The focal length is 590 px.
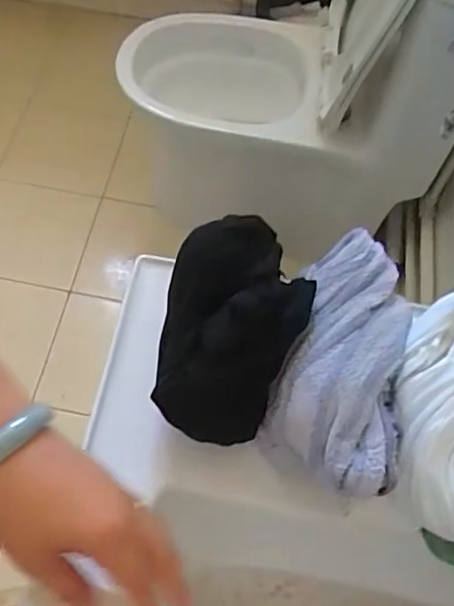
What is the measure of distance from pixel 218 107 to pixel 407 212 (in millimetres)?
493

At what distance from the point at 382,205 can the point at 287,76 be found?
351mm

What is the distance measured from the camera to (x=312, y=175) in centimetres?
127.7

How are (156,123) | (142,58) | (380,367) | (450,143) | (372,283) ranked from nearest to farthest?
(380,367), (372,283), (450,143), (142,58), (156,123)

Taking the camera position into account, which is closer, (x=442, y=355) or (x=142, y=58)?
(x=442, y=355)

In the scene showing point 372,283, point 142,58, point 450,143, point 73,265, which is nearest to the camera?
point 372,283

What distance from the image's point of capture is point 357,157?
3.940 feet

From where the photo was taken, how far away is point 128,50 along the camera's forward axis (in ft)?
4.182

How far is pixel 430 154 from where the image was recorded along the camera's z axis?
3.774 feet

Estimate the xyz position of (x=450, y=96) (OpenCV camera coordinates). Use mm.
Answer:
(369, -341, 1030)

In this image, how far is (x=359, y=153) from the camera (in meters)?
1.190

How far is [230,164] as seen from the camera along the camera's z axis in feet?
4.703

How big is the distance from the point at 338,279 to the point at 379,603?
259mm

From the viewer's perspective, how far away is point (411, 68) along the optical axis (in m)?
1.042

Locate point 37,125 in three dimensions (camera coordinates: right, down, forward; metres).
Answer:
(-0.503, -0.468, 1.562)

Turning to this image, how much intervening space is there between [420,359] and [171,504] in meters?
0.207

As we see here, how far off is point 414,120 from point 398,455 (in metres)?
0.860

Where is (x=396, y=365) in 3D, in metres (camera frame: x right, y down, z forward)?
(0.111, 0.042, 0.396)

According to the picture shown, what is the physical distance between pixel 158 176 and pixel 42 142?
33.3 centimetres

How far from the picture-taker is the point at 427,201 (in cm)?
134.6

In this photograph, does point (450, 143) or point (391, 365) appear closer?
point (391, 365)

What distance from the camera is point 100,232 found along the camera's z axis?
62.98 inches

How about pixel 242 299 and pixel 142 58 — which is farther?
pixel 142 58
